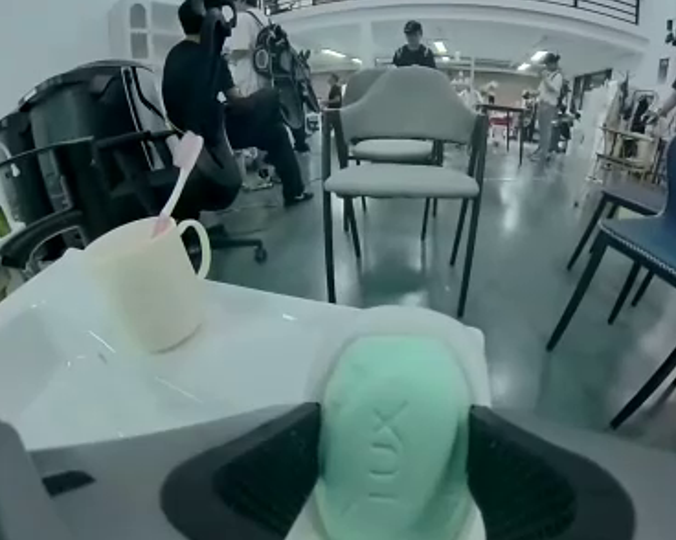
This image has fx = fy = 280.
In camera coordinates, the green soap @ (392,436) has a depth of 0.08 m.
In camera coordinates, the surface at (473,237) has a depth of 0.77 m.
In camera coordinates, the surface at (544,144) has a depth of 2.89 m.
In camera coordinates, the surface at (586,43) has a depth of 2.85 m.
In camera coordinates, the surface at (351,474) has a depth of 0.09 m.
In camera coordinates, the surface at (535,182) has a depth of 2.25 m.
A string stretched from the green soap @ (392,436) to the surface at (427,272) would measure 1.08 m.
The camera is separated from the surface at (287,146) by 1.79 m.
